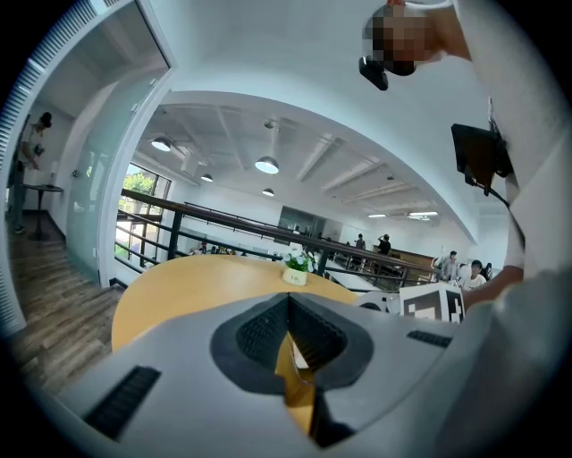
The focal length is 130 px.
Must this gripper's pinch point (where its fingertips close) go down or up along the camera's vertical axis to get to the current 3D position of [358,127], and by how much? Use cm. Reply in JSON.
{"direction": "up", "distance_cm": 98.4}

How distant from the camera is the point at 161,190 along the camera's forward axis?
3884 mm

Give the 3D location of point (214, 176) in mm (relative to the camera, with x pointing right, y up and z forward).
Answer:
(-3066, 2220, 5301)

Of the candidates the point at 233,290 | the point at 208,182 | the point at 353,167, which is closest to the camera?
the point at 233,290

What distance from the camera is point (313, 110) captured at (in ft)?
3.036

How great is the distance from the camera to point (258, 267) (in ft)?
2.430

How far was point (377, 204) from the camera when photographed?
502.7 centimetres

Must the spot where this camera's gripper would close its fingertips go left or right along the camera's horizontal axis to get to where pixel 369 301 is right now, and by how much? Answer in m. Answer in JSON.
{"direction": "right", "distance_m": 0.134}

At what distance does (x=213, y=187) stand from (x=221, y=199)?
647 millimetres

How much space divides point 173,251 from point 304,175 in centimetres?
515.2

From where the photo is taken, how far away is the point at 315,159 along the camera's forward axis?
3943 millimetres

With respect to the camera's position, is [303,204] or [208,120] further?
[303,204]

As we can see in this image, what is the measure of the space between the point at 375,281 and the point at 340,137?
3.189 meters

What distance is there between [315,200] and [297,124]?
12.250ft

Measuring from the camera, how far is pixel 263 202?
225.21 inches

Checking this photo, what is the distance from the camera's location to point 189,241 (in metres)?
5.237

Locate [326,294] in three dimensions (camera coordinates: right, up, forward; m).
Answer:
(0.196, -0.319, 0.583)

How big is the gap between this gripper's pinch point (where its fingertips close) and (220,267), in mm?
576

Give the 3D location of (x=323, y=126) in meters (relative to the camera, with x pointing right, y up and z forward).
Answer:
(0.351, 0.937, 1.056)

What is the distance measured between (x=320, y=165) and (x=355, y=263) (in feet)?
12.440

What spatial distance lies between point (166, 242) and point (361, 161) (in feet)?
23.753

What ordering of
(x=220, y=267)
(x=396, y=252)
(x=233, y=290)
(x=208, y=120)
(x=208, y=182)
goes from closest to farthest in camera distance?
(x=233, y=290)
(x=220, y=267)
(x=208, y=120)
(x=396, y=252)
(x=208, y=182)

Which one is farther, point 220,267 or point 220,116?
point 220,116

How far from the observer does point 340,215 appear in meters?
5.854

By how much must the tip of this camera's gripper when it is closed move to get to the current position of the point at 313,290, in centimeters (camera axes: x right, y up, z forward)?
(12.6, -24.8, 49.5)

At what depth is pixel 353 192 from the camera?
5119 mm

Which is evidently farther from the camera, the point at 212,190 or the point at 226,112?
the point at 212,190
